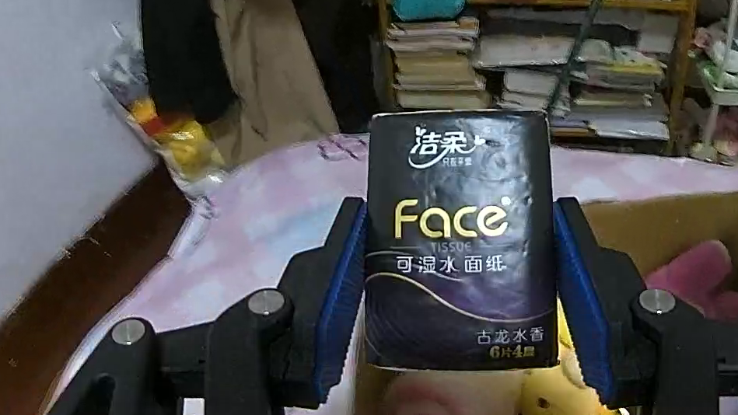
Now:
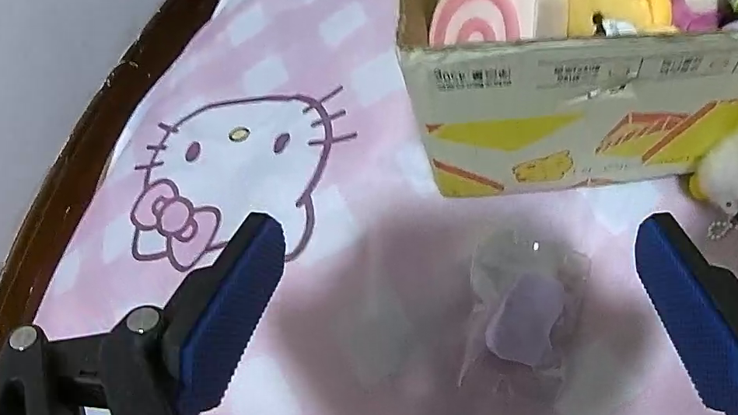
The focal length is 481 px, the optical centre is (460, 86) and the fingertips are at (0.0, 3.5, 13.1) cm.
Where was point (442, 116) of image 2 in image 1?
out of view
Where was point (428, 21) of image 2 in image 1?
[381, 402]
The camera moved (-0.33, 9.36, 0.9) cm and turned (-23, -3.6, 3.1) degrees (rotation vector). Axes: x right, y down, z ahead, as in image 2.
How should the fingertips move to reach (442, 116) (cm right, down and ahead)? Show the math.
Match in image 1: out of view, so can't triangulate
Depth by eye ≈ 17.7 cm
Right of the camera = (x - centre x) × depth / focal length = (442 - 460) × 17.7 / 481 = -0.7 cm
Down from the camera = (y - centre y) × depth / focal length = (116 - 86) × 17.7 / 481 = 1.1 cm
Offset = (right, down, depth) - fingertips = (-0.7, 1.1, 17.7) - (0.0, 3.5, 13.1) = (-0.7, -2.4, 4.6) cm
Is that point where the fingertips would close? no
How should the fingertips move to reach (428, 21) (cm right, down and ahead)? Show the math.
Match in image 1: (381, 402)
Lens distortion: too large to triangulate
Depth by eye ≈ 22.2 cm
Right of the camera = (x - centre x) × depth / focal length = (428 - 460) × 22.2 / 481 = -1.5 cm
Down from the camera = (y - centre y) × depth / focal length = (21 - 86) × 22.2 / 481 = -3.0 cm
Offset = (right, down, depth) - fingertips = (-1.5, -3.0, 22.2) - (0.0, 3.5, 13.1) = (-1.5, -6.5, 9.1) cm
Is that point where the fingertips would close? no
